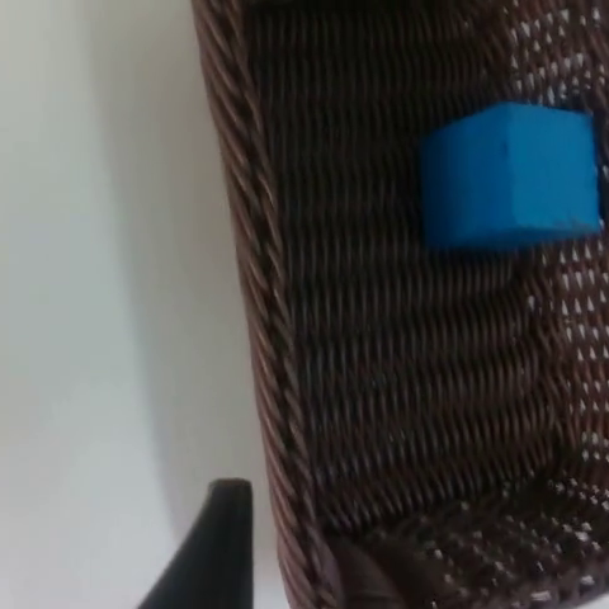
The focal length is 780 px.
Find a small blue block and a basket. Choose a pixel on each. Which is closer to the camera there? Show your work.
Small blue block: pixel (509, 170), depth ≈ 29.7 cm
Basket: pixel (448, 396), depth ≈ 34.3 cm
Depths: 29.7 < 34.3
Closer to the camera: small blue block
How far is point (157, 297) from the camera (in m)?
0.313
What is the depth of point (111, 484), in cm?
30.0
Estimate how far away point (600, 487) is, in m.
0.338
